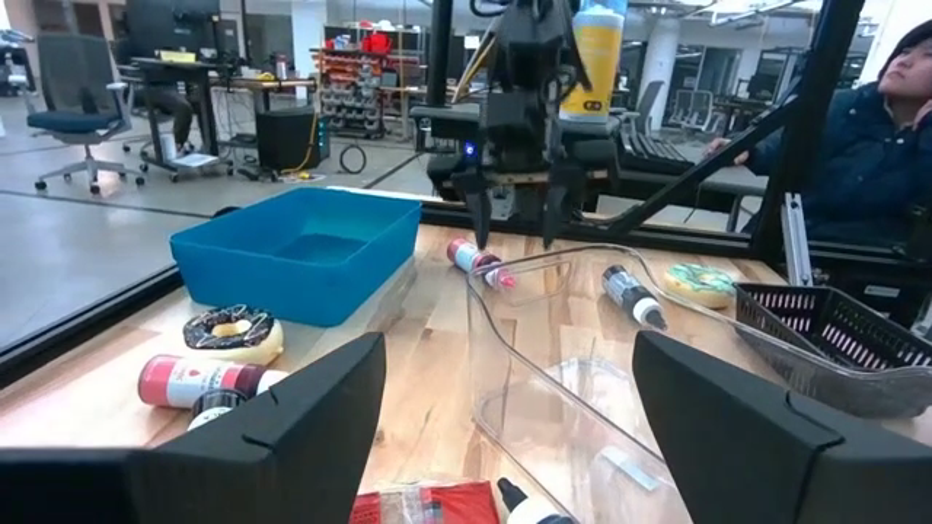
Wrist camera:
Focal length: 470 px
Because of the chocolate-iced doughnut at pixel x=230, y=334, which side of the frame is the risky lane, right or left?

left

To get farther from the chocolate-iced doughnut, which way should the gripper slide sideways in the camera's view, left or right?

right

